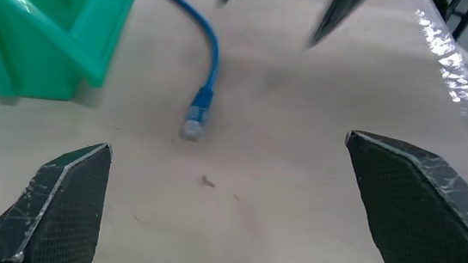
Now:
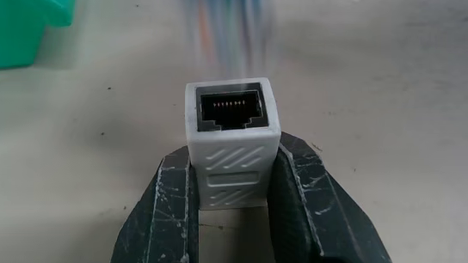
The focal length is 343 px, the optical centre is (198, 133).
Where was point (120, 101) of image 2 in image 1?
[125, 140]
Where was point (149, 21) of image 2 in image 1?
[157, 85]
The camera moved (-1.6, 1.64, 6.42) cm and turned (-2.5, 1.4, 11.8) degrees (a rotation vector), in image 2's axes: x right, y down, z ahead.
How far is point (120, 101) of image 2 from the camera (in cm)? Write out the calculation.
Match in image 1: (125, 140)
Lens distortion: small
Corrected for the turn = (125, 140) rotated by (2.5, -1.4, -11.8) degrees = (118, 141)
Parallax in y = 141 - 101 = 40 px
Pixels from centre = 141 - 133 = 8 px
Depth = (focal length * move down - pixels from centre * move ahead) / parallax = (343 * 1.64 - 8 * 6.42) / 40 = (562.52 - 51.36) / 40 = 511.16 / 40 = 12.8 cm
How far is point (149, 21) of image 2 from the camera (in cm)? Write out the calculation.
Match in image 1: (157, 85)
Lens distortion: small
Corrected for the turn = (157, 85) rotated by (2.5, -1.4, -11.8) degrees = (138, 80)
Parallax in y = 80 - 21 = 59 px
Pixels from centre = 80 - 133 = -53 px
Depth = (focal length * move down - pixels from centre * move ahead) / parallax = (343 * 1.64 - (-53) * 6.42) / 59 = (562.52 - (-340.26)) / 59 = 902.78 / 59 = 15.3 cm
